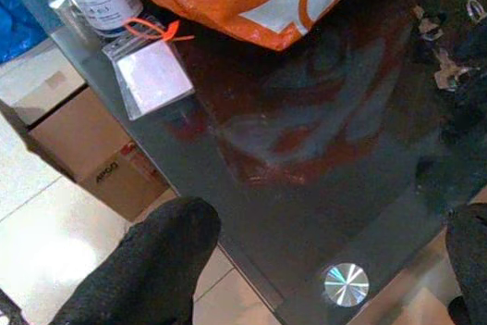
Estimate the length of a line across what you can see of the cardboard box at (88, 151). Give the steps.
Physical size ≈ 28.2 cm
Opposite edges: (55, 111), (139, 212)
Size in pixels = sqrt((139 - 55)^2 + (212 - 111)^2) = 131 px
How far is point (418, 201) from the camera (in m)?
0.261
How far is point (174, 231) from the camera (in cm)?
7.8
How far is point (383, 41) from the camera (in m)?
0.319
